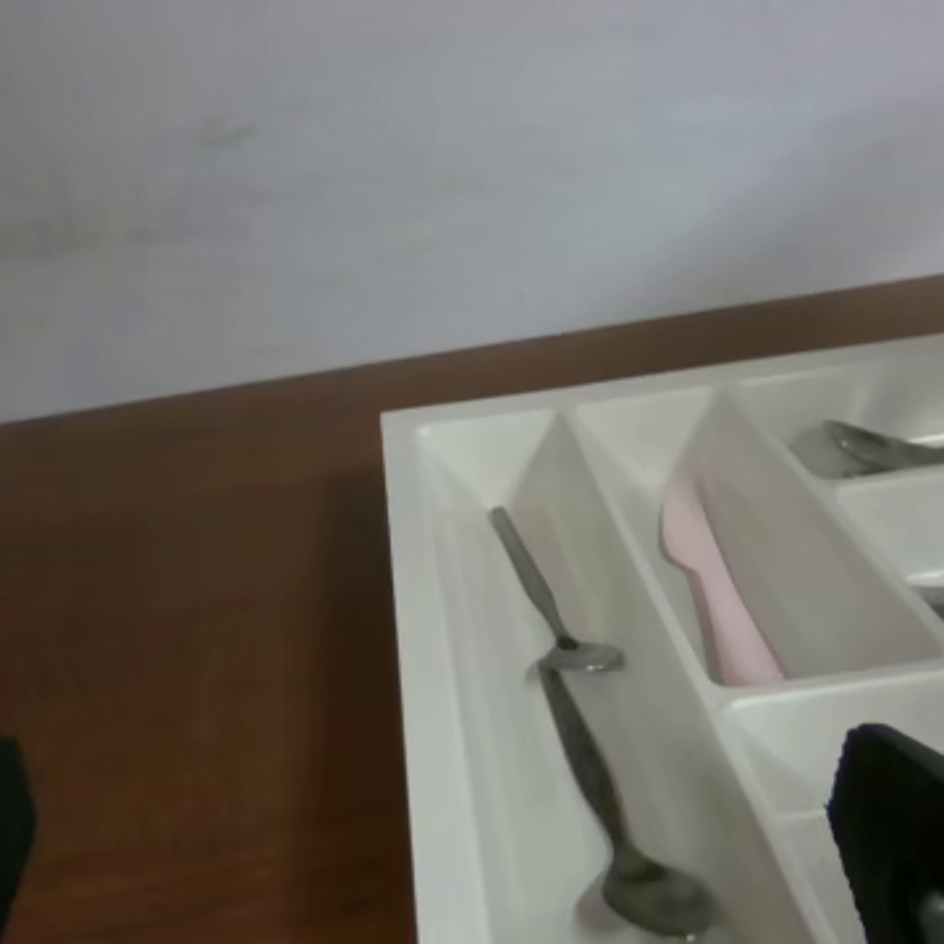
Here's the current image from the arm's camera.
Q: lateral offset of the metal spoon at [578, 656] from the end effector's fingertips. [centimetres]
right 5.6 cm
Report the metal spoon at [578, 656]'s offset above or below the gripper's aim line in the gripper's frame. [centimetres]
down 14.2 cm
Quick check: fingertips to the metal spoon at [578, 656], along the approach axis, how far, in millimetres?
201 mm
